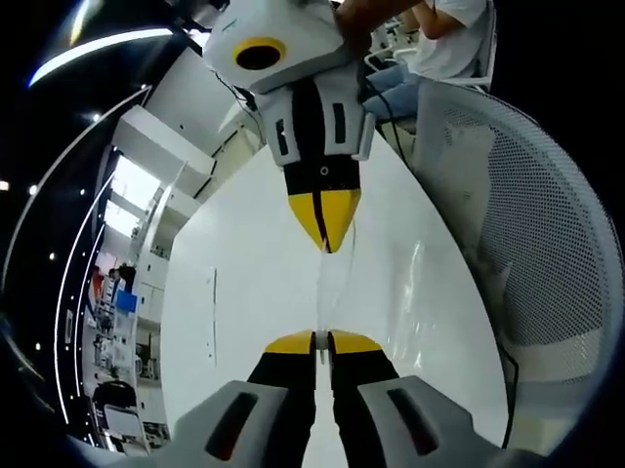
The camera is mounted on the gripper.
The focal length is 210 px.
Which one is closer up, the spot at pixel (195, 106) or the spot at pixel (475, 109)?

The spot at pixel (475, 109)

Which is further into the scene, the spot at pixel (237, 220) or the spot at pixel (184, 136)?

The spot at pixel (184, 136)

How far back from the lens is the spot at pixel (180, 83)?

About 2686 mm

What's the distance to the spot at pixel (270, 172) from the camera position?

About 630 mm

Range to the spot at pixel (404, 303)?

About 260 mm

